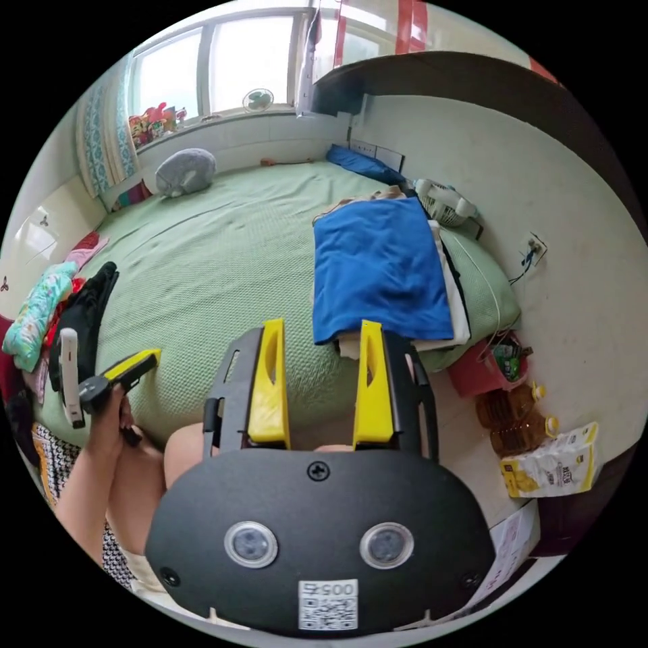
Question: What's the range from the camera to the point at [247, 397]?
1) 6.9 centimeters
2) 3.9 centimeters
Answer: 1

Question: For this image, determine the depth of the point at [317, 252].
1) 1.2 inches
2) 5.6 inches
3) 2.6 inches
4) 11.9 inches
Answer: 4

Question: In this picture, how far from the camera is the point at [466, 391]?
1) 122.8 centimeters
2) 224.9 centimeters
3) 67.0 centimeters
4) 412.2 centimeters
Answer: 3

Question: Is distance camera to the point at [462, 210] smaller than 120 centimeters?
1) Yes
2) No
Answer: 1

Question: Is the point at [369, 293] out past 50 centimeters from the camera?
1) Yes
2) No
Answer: 2

